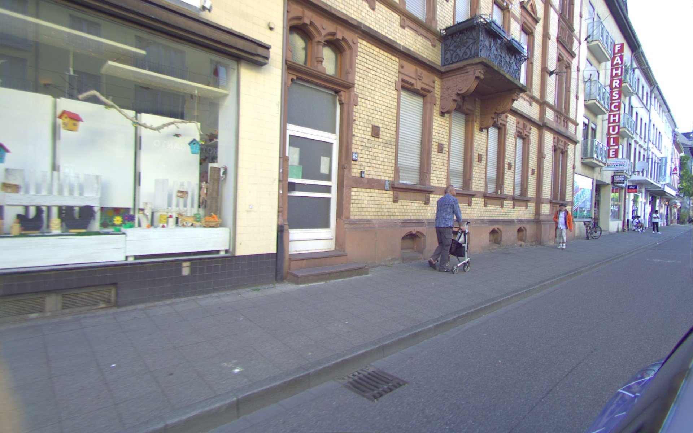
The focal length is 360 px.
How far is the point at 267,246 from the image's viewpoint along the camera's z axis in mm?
5509

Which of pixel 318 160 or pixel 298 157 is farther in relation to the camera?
pixel 318 160

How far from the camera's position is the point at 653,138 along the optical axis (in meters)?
34.8

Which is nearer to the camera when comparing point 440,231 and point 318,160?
point 318,160

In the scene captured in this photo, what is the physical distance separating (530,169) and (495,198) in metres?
3.14

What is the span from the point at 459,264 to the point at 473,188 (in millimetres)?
3575

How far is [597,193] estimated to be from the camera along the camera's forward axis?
2047cm

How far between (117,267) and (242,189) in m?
1.84

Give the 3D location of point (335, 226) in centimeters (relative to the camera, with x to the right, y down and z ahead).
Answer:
(-13, 27, 699)

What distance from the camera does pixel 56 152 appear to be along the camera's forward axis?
14.2ft

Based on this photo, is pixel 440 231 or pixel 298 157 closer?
pixel 298 157

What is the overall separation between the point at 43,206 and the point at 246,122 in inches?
102

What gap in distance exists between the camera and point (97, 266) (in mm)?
3986

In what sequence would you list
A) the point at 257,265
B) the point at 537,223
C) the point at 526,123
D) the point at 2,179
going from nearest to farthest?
the point at 2,179
the point at 257,265
the point at 526,123
the point at 537,223

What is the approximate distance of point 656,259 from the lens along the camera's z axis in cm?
1182

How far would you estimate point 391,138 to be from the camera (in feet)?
25.5

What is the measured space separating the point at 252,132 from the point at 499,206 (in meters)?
9.15

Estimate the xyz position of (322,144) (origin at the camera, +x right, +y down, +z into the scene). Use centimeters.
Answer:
(-36, -124, 680)

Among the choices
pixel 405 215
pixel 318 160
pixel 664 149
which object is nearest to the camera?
pixel 318 160

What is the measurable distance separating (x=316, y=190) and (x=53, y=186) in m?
3.82

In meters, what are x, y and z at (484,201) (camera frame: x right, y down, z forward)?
(4.33, -0.32, 10.90)

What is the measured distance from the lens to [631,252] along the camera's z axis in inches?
553

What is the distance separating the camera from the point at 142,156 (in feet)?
16.2
